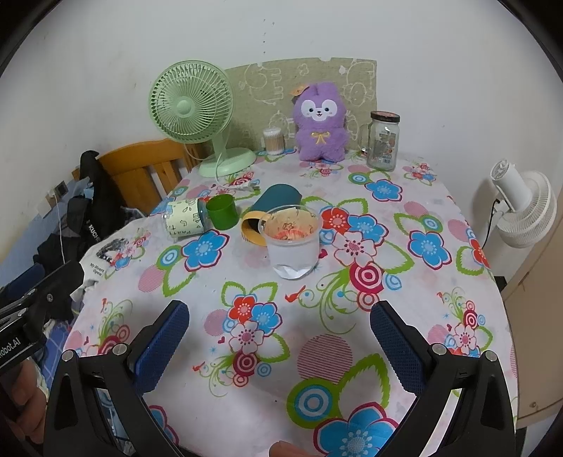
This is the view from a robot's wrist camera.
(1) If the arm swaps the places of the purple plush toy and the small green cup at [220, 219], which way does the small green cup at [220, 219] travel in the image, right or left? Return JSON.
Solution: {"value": "right"}
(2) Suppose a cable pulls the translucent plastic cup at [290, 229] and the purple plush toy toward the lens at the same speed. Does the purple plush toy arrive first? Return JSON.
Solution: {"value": "no"}
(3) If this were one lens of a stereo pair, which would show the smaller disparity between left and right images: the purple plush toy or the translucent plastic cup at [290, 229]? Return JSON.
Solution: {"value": "the purple plush toy"}
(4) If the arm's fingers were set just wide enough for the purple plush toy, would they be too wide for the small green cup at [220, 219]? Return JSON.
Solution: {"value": "yes"}
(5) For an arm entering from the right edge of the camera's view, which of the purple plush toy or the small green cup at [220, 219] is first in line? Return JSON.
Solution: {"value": "the purple plush toy"}
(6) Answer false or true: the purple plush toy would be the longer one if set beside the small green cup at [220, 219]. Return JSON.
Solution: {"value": "true"}
